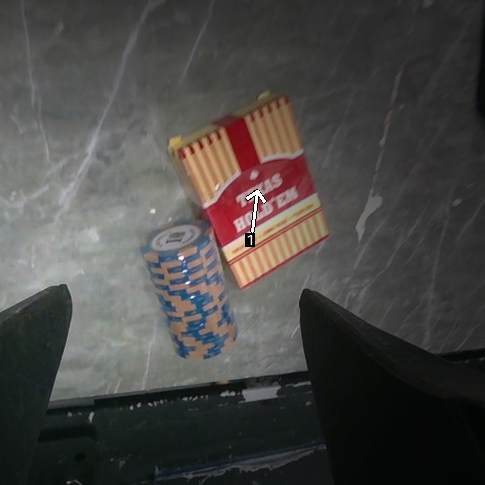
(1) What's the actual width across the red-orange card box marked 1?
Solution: Roughly 6.6 centimetres.
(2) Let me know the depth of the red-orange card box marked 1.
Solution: Roughly 23.7 centimetres.
